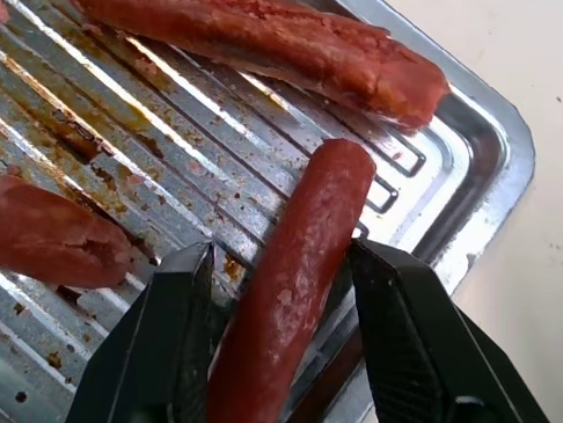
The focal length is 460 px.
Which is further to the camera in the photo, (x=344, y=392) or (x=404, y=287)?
(x=344, y=392)

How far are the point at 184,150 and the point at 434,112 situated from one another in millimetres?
71

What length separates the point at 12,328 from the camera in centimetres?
10.0

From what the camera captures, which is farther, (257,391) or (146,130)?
(146,130)

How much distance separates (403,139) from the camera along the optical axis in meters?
0.129

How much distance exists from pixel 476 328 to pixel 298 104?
7.9cm

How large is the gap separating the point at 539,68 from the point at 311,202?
9.1cm

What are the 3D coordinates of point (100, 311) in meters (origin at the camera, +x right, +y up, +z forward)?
(-0.043, -0.023, 0.105)

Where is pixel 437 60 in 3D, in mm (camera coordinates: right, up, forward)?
(44, 43, 132)

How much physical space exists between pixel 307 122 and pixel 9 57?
8.2cm

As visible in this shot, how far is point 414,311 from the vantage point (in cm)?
6.9

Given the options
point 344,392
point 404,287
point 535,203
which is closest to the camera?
point 404,287

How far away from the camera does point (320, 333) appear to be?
0.110 metres

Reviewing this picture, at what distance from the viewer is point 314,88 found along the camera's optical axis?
11.9 centimetres

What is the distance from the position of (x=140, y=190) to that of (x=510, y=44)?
120 millimetres

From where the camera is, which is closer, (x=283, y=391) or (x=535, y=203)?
(x=283, y=391)

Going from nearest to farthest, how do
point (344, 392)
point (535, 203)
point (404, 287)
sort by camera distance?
point (404, 287) < point (344, 392) < point (535, 203)

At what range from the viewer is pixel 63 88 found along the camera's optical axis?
11.8 centimetres

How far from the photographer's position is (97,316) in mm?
105

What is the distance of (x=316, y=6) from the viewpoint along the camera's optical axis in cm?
13.4

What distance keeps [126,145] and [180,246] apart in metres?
0.030

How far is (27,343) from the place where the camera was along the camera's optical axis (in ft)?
0.328

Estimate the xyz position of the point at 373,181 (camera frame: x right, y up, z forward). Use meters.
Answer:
(0.025, 0.008, 0.125)
